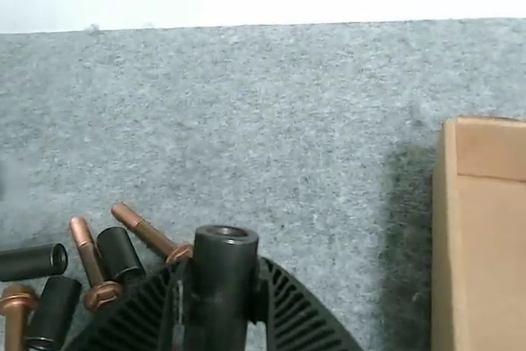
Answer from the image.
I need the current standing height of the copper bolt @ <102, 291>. 0.015 m
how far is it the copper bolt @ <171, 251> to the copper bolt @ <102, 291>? 0.039 m
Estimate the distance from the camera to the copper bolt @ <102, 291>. 0.204 m
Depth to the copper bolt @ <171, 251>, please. 0.220 m
